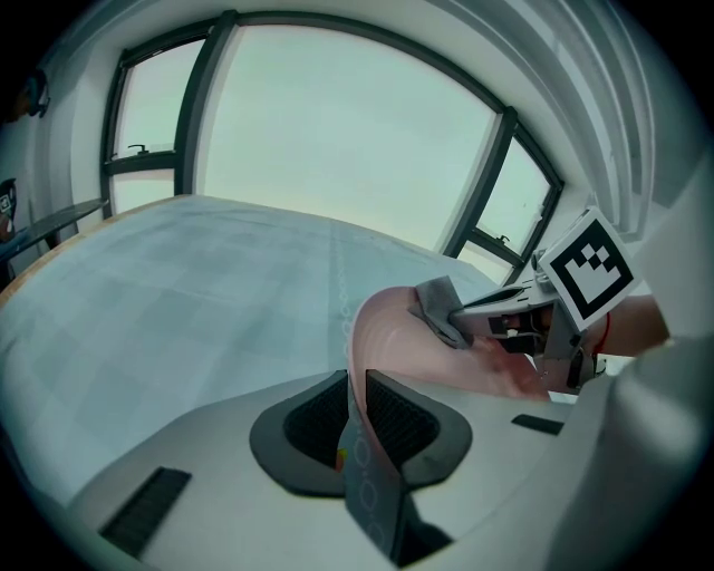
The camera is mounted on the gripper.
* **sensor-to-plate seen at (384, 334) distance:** 6 inches.
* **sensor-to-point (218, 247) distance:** 9 inches.
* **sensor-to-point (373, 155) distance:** 28 inches.
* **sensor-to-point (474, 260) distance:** 45 inches.
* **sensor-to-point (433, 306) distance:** 8 inches.
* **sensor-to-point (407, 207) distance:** 35 inches.
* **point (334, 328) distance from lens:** 7 inches.
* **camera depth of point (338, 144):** 26 inches.
